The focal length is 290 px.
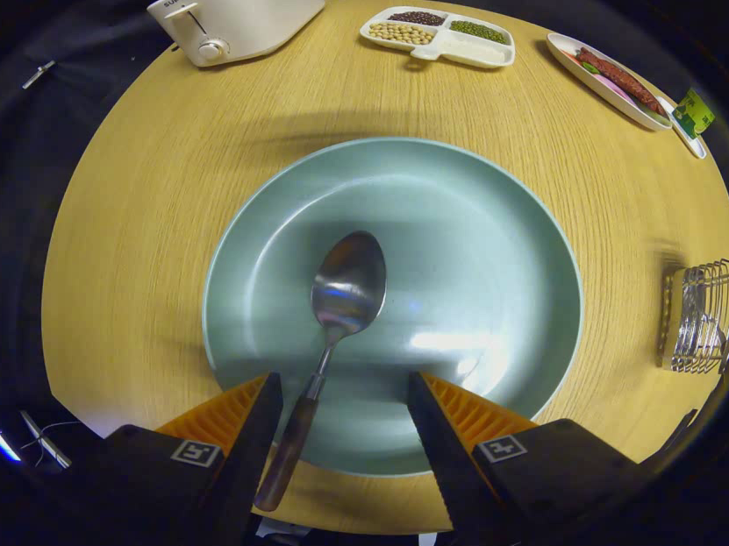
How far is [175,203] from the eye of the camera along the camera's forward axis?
0.609 ft

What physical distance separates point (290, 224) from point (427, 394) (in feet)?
0.415

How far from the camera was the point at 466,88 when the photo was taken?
0.187 meters

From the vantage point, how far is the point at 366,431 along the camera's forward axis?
0.142 metres

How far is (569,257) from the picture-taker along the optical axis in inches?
5.02

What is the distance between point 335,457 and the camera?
13.1 cm

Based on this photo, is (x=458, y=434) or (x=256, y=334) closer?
(x=458, y=434)

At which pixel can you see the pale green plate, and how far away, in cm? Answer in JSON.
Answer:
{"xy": [479, 196], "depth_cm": 15.1}

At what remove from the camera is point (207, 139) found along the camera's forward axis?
19.6cm

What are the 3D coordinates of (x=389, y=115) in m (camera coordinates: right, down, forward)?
(0.020, -0.135, 0.185)

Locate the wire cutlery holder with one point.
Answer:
(705, 317)

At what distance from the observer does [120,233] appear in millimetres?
187

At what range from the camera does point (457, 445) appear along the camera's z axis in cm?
7.6

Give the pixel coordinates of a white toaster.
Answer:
(238, 8)

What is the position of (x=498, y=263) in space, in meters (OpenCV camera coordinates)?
(0.077, -0.006, 0.153)

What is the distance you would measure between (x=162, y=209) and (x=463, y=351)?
0.246 m

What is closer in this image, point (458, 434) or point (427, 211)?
point (458, 434)

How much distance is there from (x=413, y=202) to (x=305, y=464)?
0.203 m

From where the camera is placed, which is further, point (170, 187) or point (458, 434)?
point (170, 187)

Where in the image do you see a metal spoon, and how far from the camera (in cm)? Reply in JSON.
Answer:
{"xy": [339, 310], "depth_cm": 14.8}

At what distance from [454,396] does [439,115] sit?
211 millimetres
